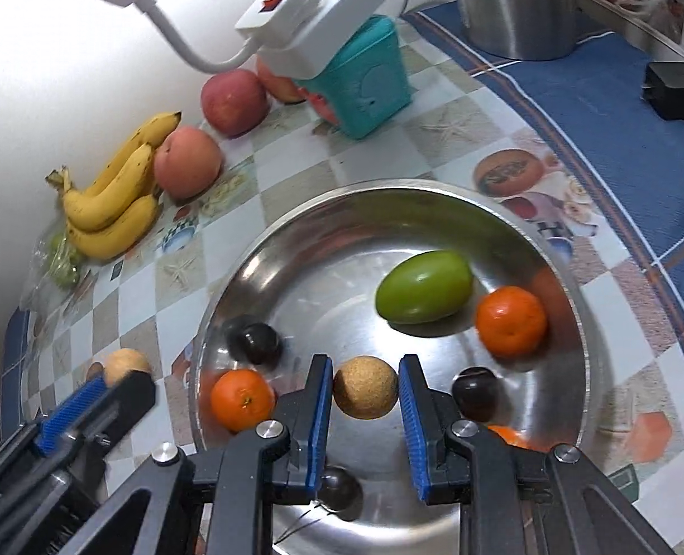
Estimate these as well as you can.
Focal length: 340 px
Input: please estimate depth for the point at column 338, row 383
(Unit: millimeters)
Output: Approx. 123 millimeters
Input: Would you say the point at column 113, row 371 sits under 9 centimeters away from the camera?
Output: No
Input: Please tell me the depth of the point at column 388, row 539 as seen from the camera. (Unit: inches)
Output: Approx. 5.8 inches
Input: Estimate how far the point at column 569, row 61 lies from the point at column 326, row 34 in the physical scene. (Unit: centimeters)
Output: Approx. 23.8 centimeters
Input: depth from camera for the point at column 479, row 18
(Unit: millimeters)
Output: Approx. 237 millimeters
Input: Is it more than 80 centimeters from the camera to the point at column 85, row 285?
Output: No
